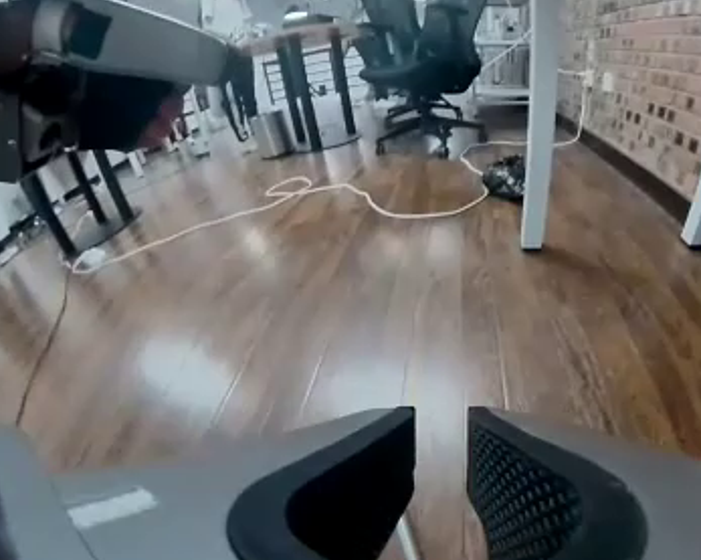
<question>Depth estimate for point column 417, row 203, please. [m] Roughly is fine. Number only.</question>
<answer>1.05</answer>
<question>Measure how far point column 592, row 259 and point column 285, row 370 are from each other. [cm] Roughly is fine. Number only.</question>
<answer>75</answer>
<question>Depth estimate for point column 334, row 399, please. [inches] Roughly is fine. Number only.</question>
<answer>21</answer>
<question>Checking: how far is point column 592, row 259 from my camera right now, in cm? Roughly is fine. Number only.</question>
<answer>59</answer>
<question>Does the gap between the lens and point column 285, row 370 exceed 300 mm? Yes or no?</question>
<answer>Yes</answer>
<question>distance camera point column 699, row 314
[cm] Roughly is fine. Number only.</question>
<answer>37</answer>
